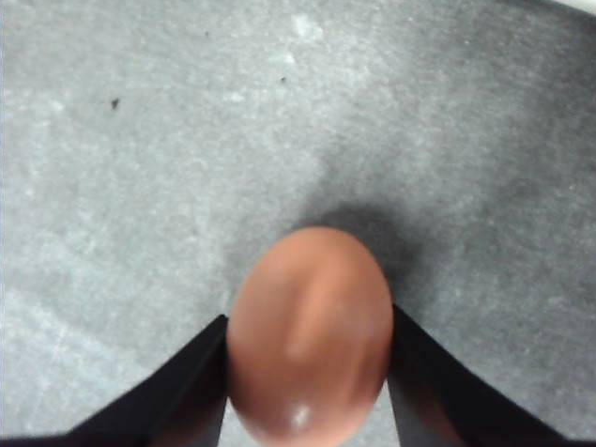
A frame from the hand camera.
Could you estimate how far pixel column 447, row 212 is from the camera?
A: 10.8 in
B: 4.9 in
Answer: B: 4.9 in
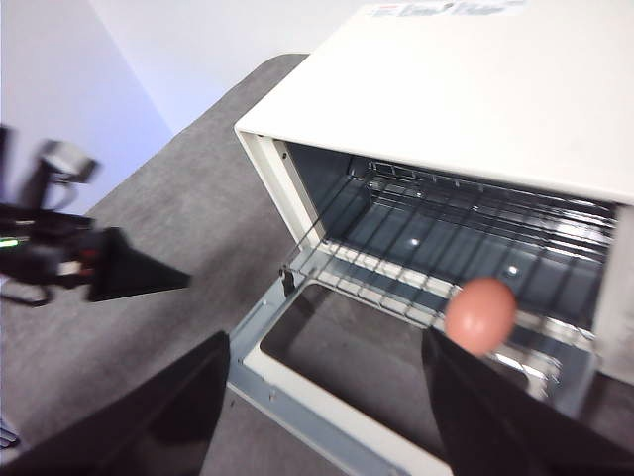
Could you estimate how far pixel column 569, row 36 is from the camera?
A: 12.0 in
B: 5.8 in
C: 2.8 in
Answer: A: 12.0 in
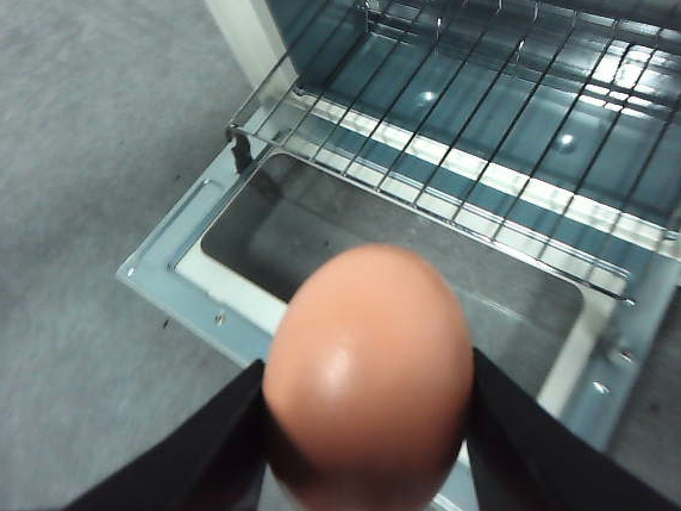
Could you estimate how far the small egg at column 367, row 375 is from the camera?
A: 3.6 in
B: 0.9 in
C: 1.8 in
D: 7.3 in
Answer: A: 3.6 in
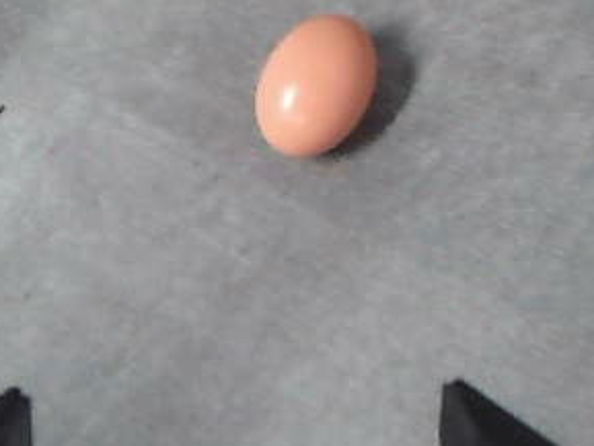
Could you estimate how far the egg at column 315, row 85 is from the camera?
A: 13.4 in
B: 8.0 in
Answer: A: 13.4 in
